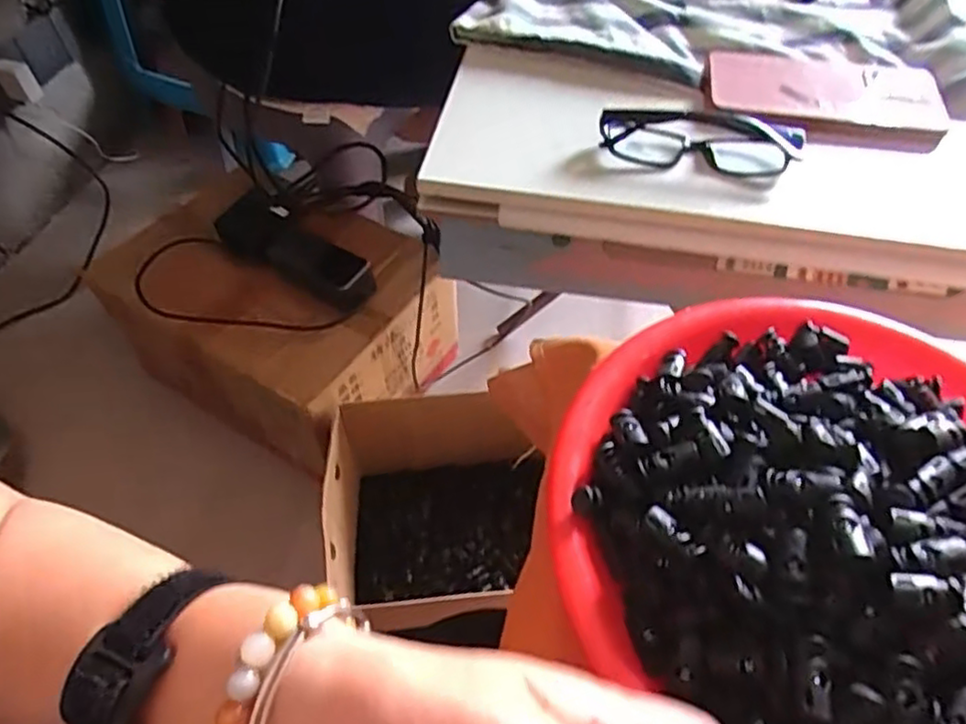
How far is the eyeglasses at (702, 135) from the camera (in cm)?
46.4
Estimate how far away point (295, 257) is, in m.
0.82
